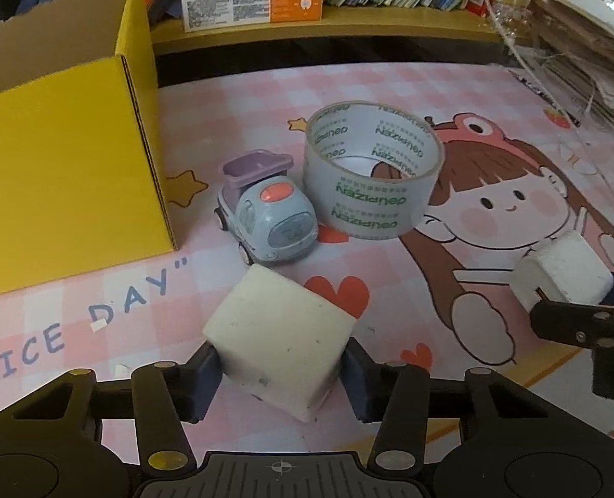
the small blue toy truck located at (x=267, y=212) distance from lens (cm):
18.3
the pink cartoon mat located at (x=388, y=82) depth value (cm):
35.5
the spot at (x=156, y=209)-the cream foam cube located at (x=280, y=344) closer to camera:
cream foam cube located at (x=280, y=344)
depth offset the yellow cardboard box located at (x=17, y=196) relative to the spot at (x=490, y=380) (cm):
5.2
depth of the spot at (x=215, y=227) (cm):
22.3
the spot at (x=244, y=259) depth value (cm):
20.7
